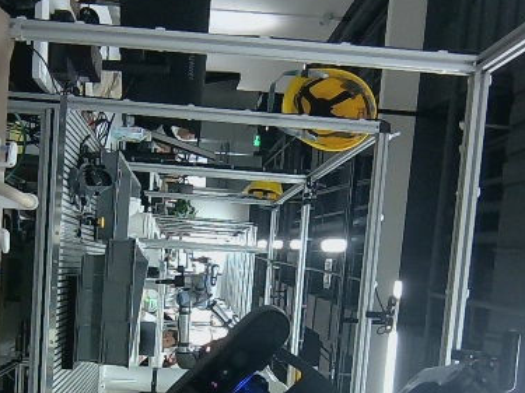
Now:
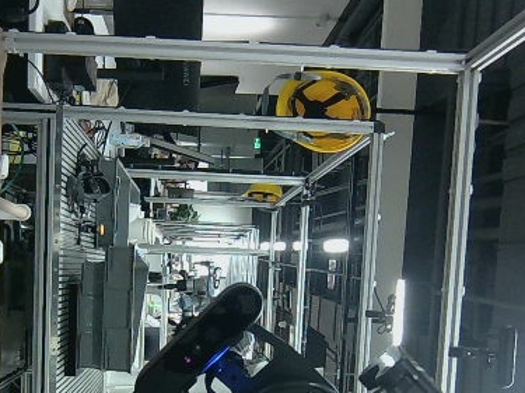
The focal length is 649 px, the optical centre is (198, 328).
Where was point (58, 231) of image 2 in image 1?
[58, 222]
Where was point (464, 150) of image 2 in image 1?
[472, 152]
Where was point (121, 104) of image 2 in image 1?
[125, 96]
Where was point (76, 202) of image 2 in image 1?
[77, 193]
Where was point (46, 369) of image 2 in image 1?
[44, 362]
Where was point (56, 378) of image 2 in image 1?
[53, 371]
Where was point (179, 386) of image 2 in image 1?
moved
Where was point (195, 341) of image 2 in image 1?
moved
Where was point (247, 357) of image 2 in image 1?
moved
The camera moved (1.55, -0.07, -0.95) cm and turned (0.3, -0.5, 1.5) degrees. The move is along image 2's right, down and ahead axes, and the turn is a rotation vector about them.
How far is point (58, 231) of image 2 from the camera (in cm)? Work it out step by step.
Same point in image 1: (58, 222)
Lens distortion: small
Corrected for the turn = (58, 222) rotated by (-0.3, 0.5, -1.5) degrees = (61, 229)
Disparity in x = 61 - 58 = 3 px, too small to triangulate
Depth ~ 191.7 cm
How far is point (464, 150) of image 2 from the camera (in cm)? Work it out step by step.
Same point in image 1: (472, 152)
Lens distortion: small
Corrected for the turn = (472, 152) rotated by (-0.3, 0.5, -1.5) degrees = (474, 148)
Disparity in x = 474 - 464 = 10 px
Pixels from centre = 474 - 198 = 276 px
Depth = (focal length * move right - pixels from centre * move ahead) / disparity = (649 * 1.55 - 276 * (-0.95)) / 10 = (1005.95 - (-262.2)) / 10 = 1268.15 / 10 = 126.8 cm
